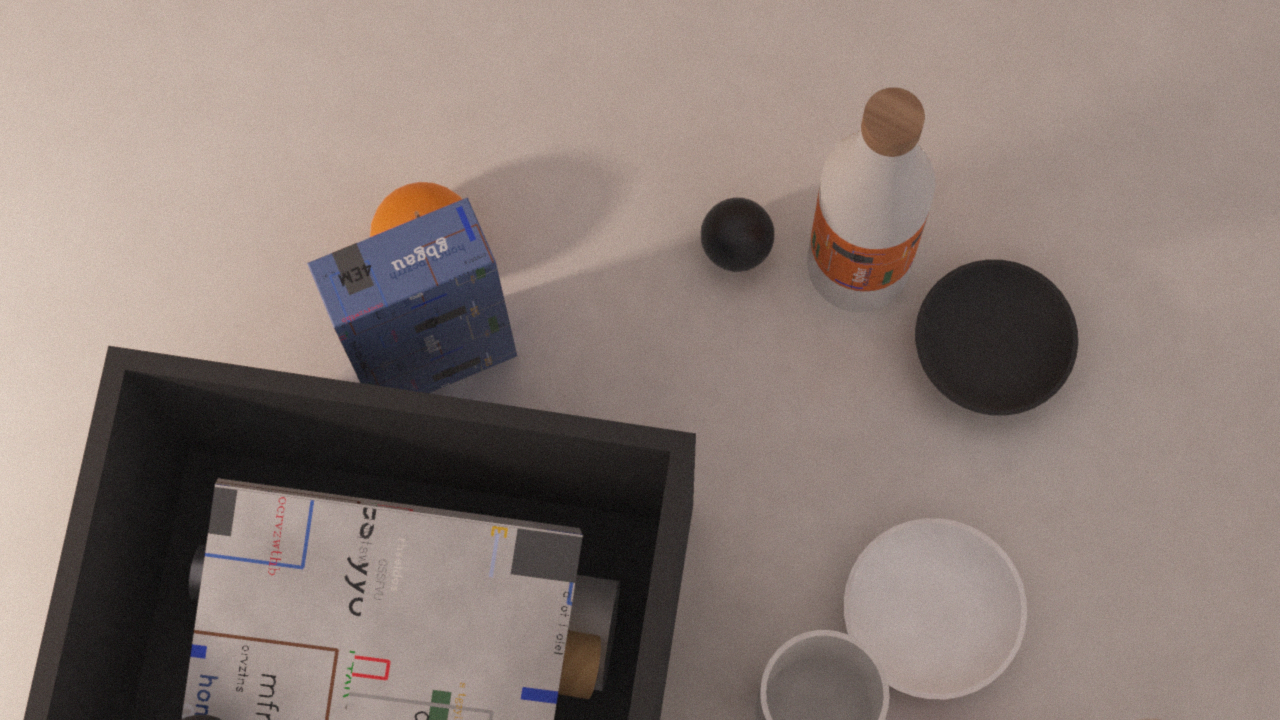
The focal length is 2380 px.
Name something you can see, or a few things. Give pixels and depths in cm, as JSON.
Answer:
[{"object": "bowl", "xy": [936, 607], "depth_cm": 132.6}]

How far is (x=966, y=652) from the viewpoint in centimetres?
131.8

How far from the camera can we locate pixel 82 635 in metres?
1.191

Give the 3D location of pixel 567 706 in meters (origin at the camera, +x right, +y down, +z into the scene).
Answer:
(-0.040, 0.191, 1.315)

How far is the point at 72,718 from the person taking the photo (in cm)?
119.5

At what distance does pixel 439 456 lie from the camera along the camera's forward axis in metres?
1.276

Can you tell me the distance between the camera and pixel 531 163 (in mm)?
1405

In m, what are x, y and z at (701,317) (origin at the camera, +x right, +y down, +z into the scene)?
(0.036, -0.025, 1.378)

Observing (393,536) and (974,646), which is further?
(974,646)

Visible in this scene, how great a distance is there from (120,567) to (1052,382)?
0.524 metres

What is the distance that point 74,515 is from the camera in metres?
1.177

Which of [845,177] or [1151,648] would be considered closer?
[845,177]

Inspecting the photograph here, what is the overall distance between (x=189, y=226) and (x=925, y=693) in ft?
1.655

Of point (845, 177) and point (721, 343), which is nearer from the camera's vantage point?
point (845, 177)

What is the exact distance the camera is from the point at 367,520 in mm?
1190

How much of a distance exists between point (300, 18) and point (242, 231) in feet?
0.454

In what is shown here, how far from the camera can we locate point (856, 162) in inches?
47.64

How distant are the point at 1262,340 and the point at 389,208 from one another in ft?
1.660
